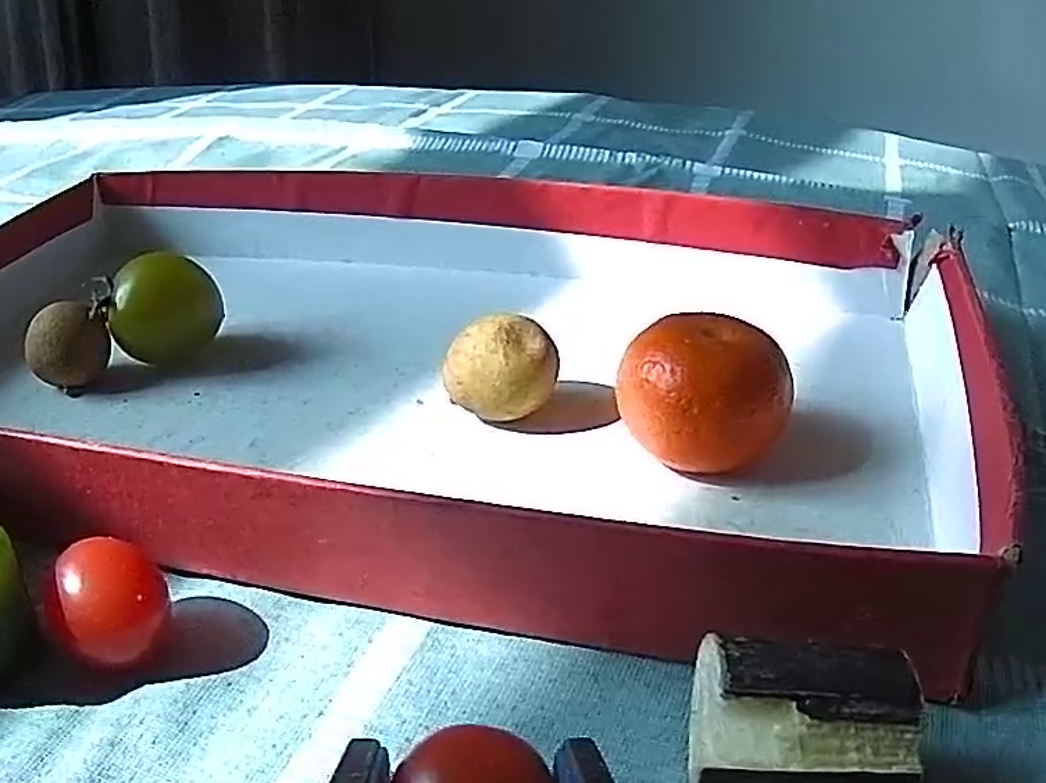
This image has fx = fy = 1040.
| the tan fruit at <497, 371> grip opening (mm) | 29 |
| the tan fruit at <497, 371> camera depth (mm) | 262 |
